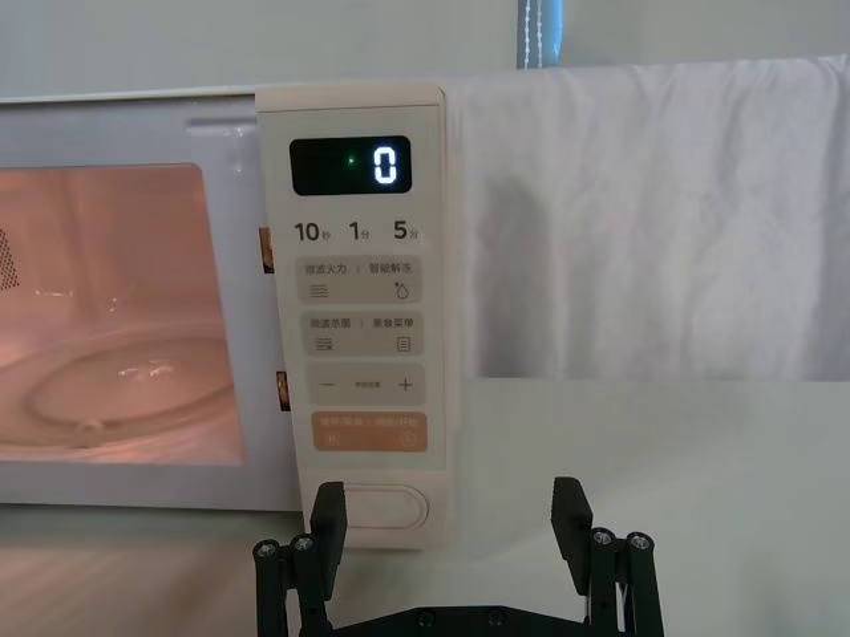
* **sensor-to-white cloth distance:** 541 mm.
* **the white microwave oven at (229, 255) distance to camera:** 246 mm.
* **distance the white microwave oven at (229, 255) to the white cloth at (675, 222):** 467 mm.
